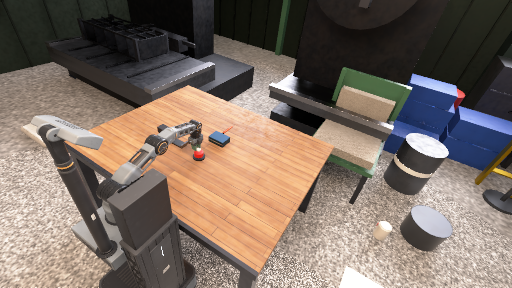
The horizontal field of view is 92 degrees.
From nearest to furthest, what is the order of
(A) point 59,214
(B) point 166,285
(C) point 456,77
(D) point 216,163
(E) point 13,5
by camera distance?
1. (B) point 166,285
2. (D) point 216,163
3. (A) point 59,214
4. (E) point 13,5
5. (C) point 456,77

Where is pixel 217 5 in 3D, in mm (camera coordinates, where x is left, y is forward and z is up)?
(1039, 6739, 3738)

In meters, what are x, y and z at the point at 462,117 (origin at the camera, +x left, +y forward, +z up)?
(-2.830, 3.423, 0.363)

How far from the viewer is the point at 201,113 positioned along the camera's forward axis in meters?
2.29

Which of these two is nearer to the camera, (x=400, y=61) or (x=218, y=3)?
(x=400, y=61)

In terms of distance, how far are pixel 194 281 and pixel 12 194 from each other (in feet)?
6.69

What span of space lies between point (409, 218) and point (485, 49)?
4.05m

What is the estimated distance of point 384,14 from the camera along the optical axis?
2.19 metres

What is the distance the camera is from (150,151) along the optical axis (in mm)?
1309

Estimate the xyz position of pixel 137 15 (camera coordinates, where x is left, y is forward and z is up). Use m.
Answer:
(2.207, 4.650, 2.393)

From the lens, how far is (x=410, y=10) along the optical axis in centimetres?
240.8

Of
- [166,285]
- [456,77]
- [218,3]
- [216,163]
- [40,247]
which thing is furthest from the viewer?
[218,3]

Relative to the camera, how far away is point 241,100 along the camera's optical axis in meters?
4.33

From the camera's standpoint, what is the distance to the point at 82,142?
0.75m

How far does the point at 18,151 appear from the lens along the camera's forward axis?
2832 mm

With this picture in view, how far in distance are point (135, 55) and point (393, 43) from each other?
322.7 cm

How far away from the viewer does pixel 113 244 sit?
1.18 meters

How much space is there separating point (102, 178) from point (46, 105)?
1.89 metres

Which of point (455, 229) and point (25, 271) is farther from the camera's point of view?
point (455, 229)

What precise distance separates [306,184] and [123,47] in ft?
11.46

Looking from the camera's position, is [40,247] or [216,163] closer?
[216,163]

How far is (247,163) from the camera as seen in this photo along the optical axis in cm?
183.8

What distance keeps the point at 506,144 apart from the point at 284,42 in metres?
4.71
